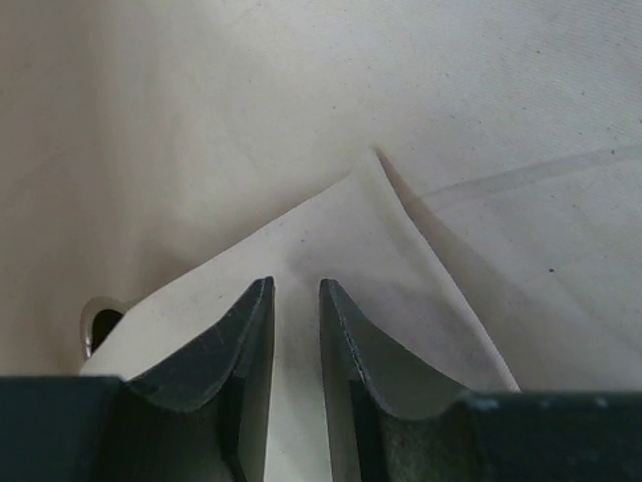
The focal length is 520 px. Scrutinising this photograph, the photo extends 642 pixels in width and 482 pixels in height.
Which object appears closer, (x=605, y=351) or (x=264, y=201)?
(x=605, y=351)

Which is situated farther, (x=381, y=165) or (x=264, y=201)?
(x=264, y=201)

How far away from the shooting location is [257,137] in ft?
0.605

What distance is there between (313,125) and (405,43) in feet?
0.132

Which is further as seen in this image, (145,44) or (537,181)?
(145,44)

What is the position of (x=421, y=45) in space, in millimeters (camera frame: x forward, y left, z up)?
(140, -27, 53)

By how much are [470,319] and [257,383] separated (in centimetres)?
8.3

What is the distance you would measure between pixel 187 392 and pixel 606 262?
10.7 cm

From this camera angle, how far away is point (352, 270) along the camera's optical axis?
161mm

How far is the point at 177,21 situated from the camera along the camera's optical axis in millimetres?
191

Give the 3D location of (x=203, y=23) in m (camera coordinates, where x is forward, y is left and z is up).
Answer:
(0.183, 0.042, 0.078)

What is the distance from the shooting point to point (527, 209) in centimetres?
13.7

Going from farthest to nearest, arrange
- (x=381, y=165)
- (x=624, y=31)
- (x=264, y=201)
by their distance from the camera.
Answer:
(x=264, y=201) > (x=381, y=165) > (x=624, y=31)

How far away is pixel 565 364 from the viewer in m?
0.143

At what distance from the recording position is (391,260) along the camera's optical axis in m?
0.156

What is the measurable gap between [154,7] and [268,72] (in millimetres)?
62

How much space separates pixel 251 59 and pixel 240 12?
0.051 ft

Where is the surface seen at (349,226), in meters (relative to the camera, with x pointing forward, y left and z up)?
(0.161, -0.009, 0.005)

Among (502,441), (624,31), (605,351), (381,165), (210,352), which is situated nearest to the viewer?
(502,441)

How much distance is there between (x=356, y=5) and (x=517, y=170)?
65mm

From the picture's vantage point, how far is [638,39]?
11.2 cm

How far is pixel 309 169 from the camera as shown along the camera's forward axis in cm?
17.5

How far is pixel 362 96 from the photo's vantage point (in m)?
0.155
